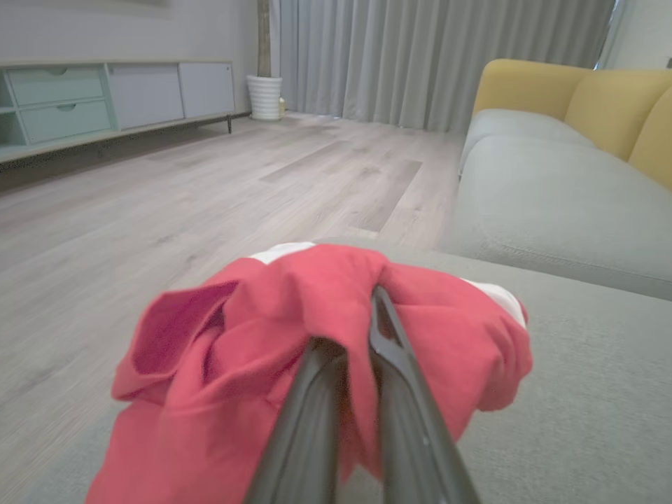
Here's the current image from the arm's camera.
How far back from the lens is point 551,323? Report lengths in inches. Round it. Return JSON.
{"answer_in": 12}
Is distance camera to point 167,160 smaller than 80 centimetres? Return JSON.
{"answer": false}
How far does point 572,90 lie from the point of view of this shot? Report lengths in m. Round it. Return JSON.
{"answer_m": 2.24}
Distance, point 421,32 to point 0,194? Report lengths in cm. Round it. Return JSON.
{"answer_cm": 340}
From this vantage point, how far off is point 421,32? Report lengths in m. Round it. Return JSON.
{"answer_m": 3.25}
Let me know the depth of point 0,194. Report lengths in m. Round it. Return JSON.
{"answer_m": 1.49}
